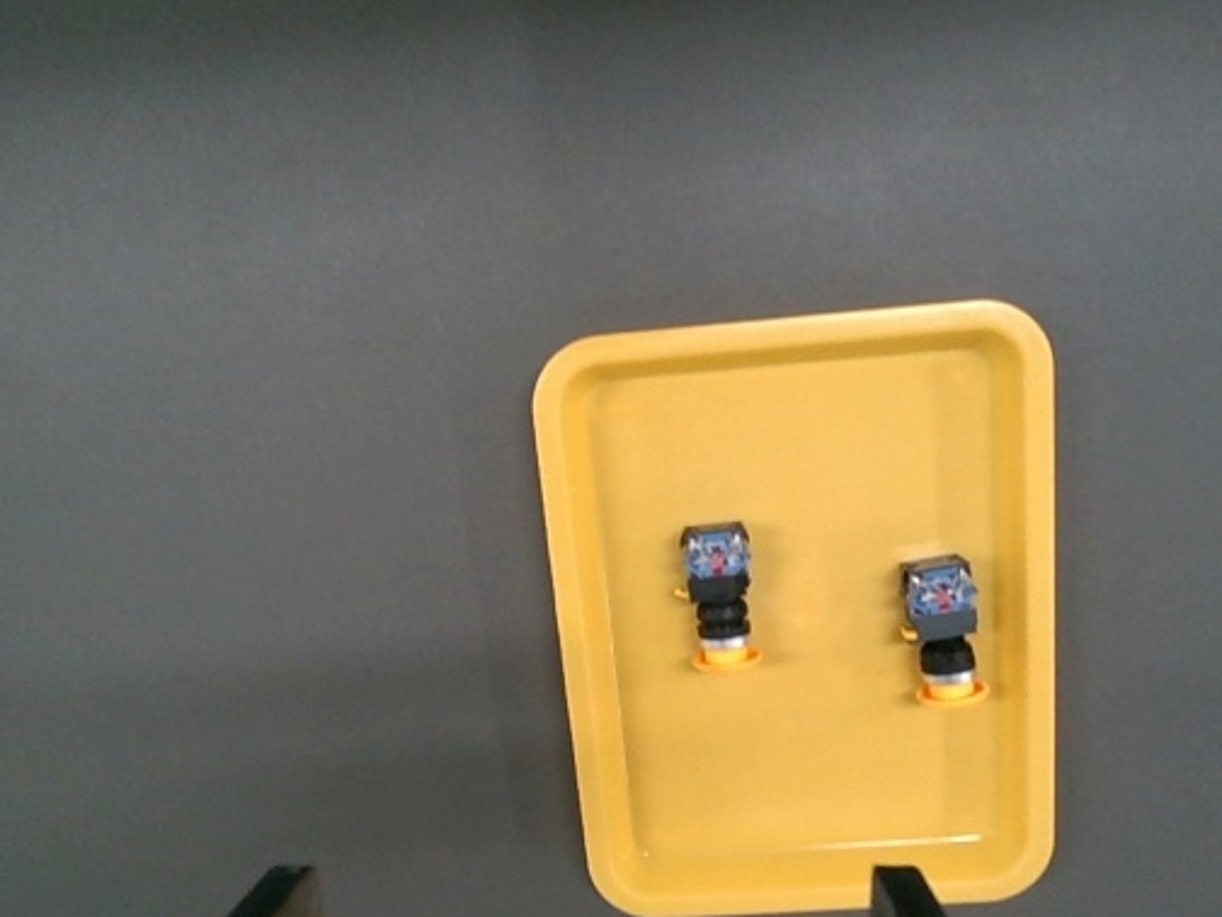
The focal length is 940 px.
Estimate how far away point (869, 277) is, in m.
0.49
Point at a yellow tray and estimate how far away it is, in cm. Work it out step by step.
Position in the image: (871, 442)
Endpoints: (788, 317), (830, 908)
Span in pixels = √((830 - 788)² + (908 - 317)²) = 592 px
Physical span ≈ 33.5 cm
Distance = focal length · physical span / span in pixels = 940 · 33.5 / 592 = 53.2 cm
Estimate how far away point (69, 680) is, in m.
0.58
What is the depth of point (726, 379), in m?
0.51
